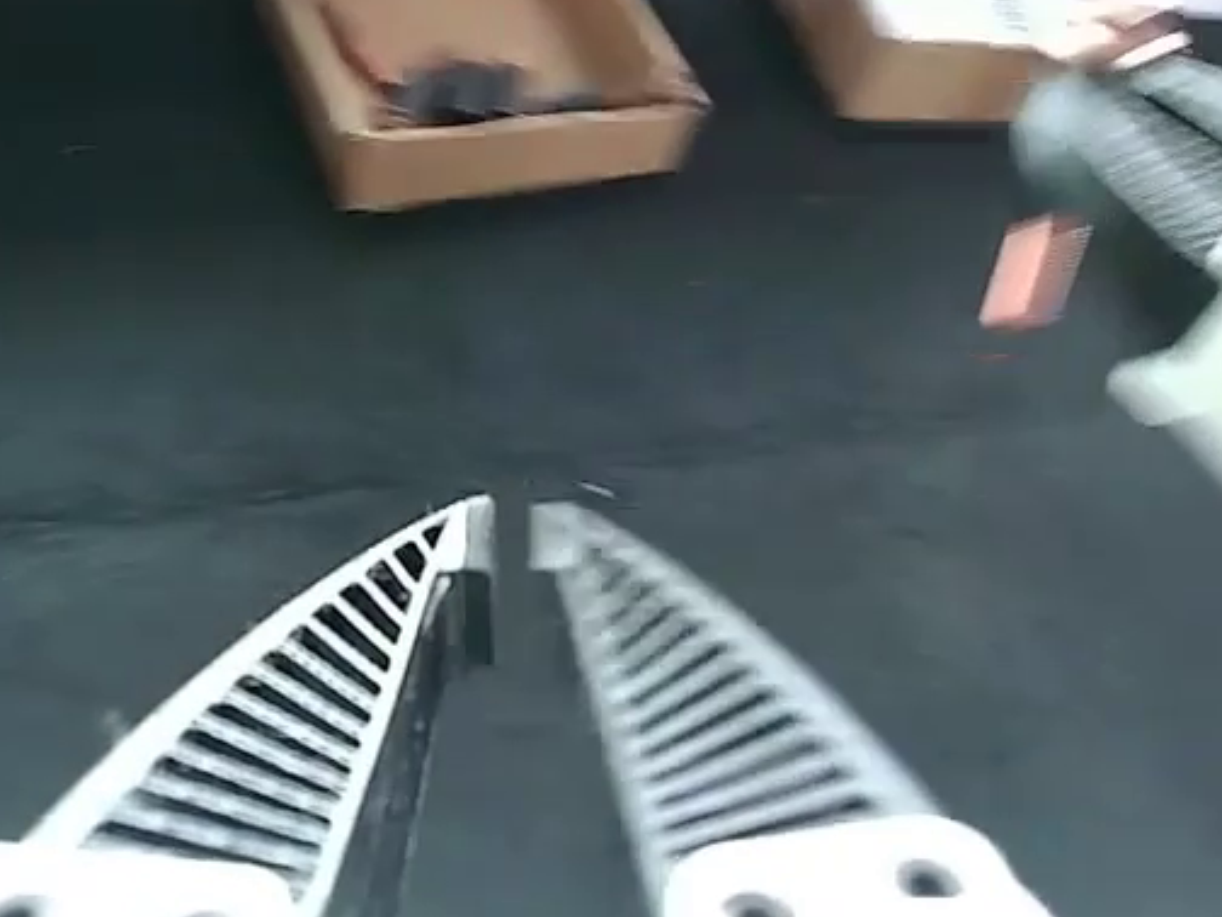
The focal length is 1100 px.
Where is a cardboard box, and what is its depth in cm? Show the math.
Pixel: (529, 151)
Edge pixels: (291, 63), (654, 15)
Apparent size = sqrt((654 - 291)^2 + (63 - 15)^2) = 366 px
True size: about 15.9 cm
Depth = focal length * true size / apparent size = 1100 * 15.9 / 366 = 47.8 cm
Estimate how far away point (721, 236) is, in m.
0.477
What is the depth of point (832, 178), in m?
0.520
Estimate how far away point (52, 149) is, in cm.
41.3
